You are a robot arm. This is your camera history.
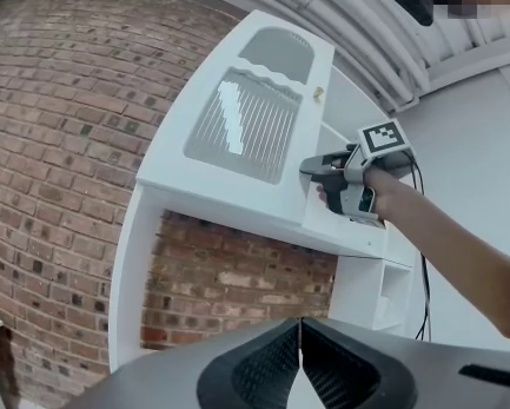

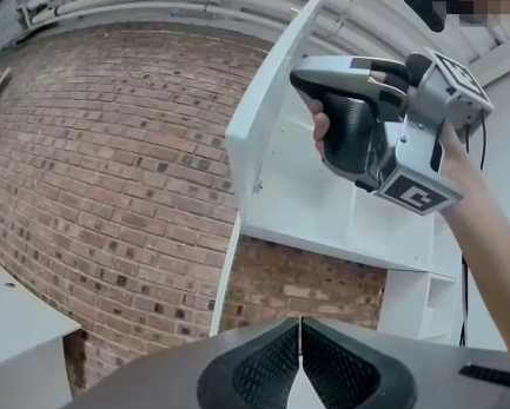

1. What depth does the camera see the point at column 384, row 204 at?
approx. 73.1 cm
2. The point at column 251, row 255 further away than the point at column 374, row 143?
yes
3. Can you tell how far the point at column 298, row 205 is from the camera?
approx. 68.6 cm
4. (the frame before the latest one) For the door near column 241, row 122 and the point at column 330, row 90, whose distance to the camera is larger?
the point at column 330, row 90
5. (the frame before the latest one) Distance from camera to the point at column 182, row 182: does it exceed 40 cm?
no
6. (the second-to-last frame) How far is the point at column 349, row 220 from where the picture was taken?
approx. 68.5 cm
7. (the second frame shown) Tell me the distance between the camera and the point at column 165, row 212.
approx. 70.3 cm
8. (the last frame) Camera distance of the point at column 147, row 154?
approx. 75.5 cm
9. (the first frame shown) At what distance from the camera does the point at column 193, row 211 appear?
approx. 49.1 cm
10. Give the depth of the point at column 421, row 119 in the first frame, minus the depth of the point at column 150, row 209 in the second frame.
34.4 cm
